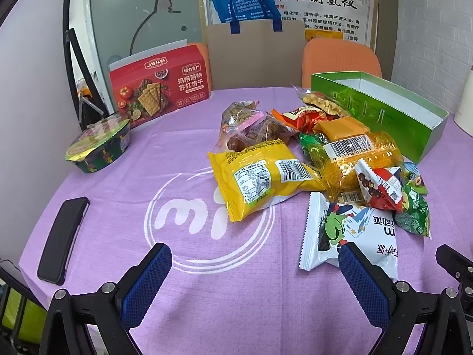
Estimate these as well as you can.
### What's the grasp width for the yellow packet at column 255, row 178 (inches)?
Probably around 3.4 in.

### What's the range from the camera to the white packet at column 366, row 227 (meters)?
The depth is 0.149 m.

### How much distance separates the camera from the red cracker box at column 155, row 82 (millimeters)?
Roughly 366 mm from the viewpoint.

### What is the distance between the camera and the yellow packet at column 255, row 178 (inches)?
Estimated at 7.3 in.

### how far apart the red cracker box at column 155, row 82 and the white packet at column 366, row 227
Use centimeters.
Straight line: 46.5 cm.

